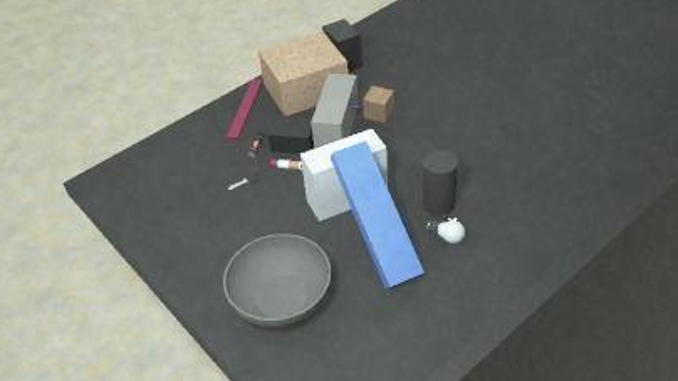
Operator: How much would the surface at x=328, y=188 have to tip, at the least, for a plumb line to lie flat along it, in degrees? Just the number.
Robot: 0
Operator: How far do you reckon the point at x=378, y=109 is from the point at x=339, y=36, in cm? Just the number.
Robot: 17
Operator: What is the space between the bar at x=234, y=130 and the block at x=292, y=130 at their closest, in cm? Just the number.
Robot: 6
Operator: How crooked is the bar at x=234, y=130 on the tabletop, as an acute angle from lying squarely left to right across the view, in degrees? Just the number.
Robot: 79
